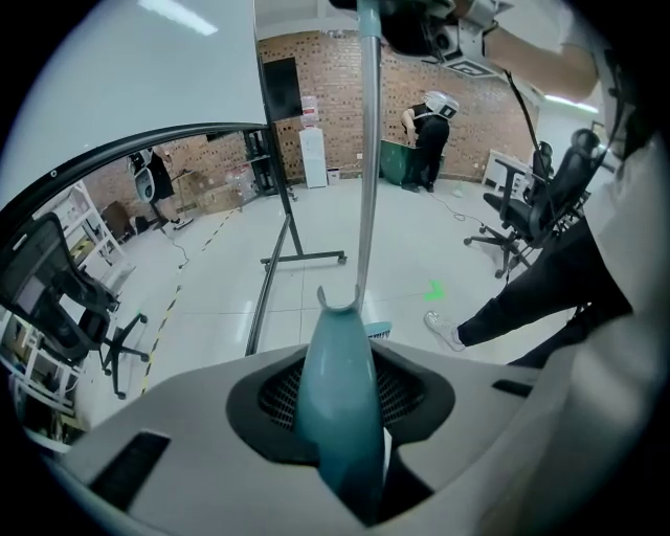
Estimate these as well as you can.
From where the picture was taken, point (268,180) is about 2113 millimeters away.
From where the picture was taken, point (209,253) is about 1261 millimeters away.
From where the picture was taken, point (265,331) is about 744 millimeters away.
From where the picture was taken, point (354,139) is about 2080 millimeters away.
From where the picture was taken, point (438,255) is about 1052 millimeters away.
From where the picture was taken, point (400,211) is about 1547 millimeters away.
